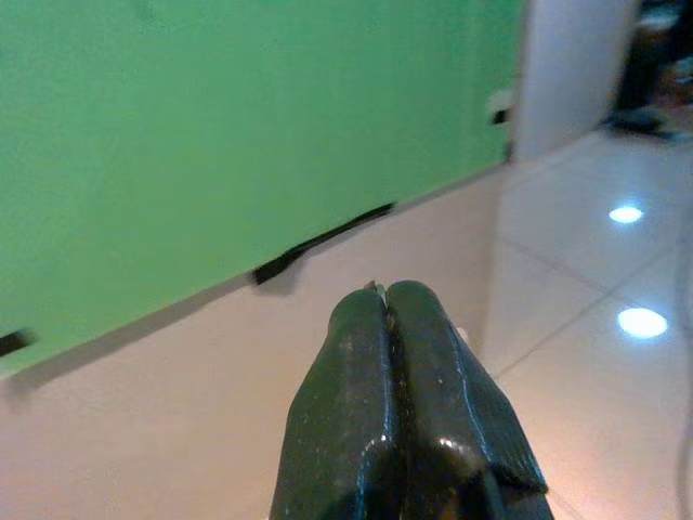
[INFO] the point at x=179, y=109 distance to camera (m): 0.354
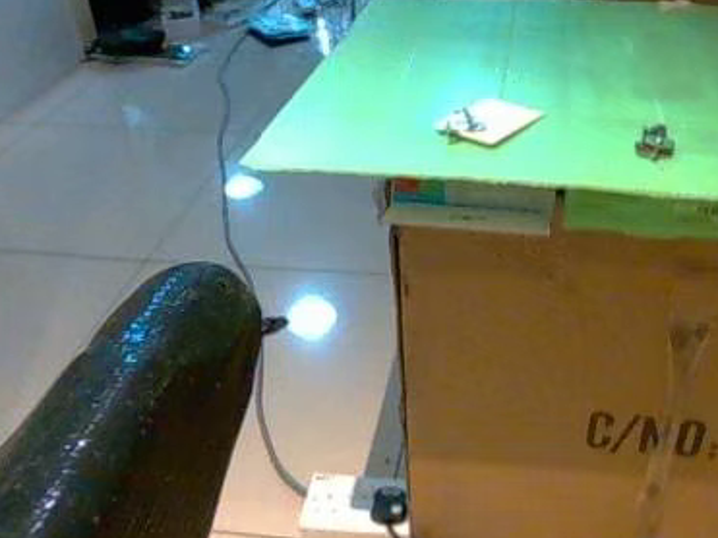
[INFO] the point at x=157, y=378 distance to camera (m): 0.077
